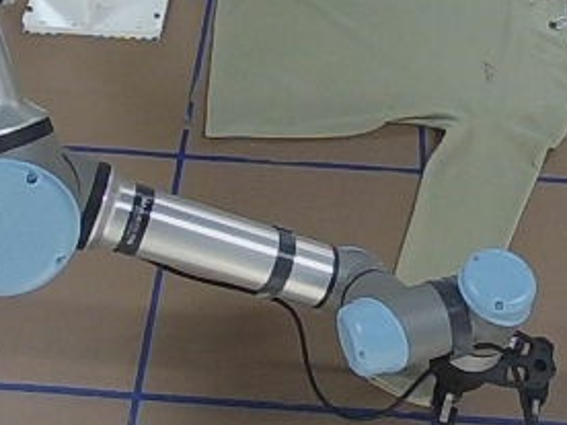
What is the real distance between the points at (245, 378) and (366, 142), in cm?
45.2
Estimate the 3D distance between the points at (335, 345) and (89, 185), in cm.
46.5
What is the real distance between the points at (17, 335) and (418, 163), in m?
0.670
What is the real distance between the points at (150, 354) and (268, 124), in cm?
43.9
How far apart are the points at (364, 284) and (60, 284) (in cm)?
51.9
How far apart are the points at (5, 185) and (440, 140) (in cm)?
82.7
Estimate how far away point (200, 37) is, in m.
1.408
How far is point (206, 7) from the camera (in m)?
1.459
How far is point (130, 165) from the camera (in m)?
1.246
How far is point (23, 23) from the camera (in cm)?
141.6
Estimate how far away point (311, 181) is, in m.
1.224
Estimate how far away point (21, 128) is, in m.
0.603
